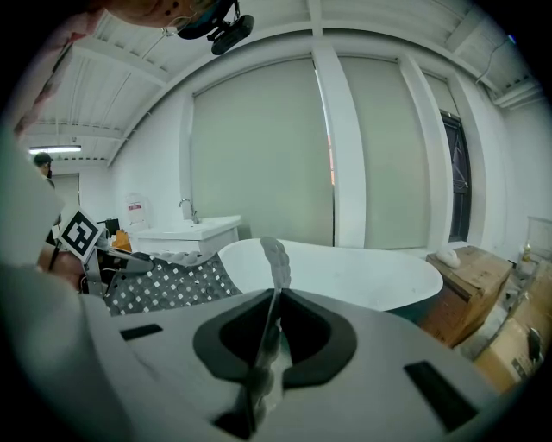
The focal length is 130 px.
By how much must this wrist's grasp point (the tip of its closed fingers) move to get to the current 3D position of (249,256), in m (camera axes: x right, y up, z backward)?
(-0.180, -0.181, -0.760)

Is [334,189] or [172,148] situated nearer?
[334,189]

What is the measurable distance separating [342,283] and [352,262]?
0.172m

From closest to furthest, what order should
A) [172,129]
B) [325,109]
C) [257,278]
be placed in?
[257,278], [325,109], [172,129]

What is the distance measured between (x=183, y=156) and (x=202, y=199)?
619mm

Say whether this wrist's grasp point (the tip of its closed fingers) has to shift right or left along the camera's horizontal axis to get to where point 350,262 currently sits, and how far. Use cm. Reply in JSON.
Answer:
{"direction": "right", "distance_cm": 56.4}

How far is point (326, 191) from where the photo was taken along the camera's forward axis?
3.660ft

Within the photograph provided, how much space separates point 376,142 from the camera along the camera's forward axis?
2.930 ft

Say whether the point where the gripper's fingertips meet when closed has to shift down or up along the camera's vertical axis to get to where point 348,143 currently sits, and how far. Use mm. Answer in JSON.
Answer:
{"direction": "up", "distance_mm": 664}

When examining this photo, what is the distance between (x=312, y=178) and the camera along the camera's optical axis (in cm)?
112.4

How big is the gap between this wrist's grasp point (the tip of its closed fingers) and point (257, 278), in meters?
0.766

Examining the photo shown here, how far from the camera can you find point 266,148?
1173 millimetres

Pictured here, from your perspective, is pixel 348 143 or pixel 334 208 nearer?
pixel 348 143

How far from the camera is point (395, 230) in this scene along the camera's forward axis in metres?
0.983

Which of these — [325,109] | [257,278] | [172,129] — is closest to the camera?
[257,278]

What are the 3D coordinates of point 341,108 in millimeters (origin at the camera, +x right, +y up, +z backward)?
(530, 935, -795)

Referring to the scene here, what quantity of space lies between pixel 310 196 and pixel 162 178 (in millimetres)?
1942

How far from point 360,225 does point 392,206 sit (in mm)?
430

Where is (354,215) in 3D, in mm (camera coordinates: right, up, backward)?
(606, 57, -926)

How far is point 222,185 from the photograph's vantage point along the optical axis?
1.353 m

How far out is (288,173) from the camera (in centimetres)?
116.8

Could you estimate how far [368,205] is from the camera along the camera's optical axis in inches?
39.91

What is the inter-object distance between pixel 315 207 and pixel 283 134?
30.28 inches

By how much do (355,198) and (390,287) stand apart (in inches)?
26.94

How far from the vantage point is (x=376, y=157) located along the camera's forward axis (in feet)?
3.024

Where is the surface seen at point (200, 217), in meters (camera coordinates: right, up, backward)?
(-0.961, 0.070, -1.499)

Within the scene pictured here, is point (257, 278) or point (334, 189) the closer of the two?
point (257, 278)
